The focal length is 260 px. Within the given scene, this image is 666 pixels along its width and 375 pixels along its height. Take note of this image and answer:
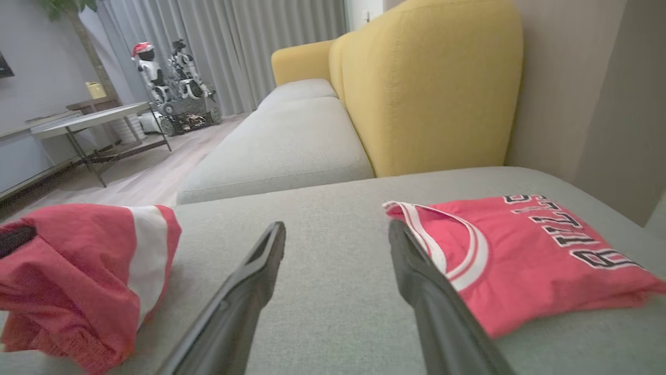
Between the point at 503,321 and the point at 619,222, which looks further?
the point at 619,222

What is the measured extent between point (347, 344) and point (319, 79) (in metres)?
2.718

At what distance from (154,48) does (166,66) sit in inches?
9.91

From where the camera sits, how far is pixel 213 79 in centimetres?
347.1

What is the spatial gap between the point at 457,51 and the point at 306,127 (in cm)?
56.2

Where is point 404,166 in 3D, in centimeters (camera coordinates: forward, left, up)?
(63.1, -17.5, 10.4)

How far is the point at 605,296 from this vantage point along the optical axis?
21.7 cm

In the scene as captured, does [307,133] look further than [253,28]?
No

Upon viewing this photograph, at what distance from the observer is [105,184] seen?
6.252 ft

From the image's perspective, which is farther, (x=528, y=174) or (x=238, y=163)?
(x=238, y=163)

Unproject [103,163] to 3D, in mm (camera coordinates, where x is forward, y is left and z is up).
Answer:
(2321, 2140, 416)

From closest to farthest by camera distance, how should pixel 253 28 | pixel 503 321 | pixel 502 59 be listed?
1. pixel 503 321
2. pixel 502 59
3. pixel 253 28

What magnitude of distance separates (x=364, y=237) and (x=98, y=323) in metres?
0.275

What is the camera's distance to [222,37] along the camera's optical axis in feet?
10.631

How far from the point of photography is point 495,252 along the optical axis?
0.259 metres

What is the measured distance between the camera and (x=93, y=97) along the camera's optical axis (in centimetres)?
252.7

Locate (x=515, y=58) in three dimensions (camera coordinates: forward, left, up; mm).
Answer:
(510, -374, 308)

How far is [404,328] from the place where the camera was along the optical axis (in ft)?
0.767

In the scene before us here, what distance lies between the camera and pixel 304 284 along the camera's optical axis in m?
0.288

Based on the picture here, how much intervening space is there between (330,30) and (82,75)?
9.636ft

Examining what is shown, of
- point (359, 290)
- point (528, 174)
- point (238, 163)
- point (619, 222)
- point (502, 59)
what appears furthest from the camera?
point (238, 163)

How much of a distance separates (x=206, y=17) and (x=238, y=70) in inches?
26.35

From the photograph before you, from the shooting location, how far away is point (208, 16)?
311.2 centimetres
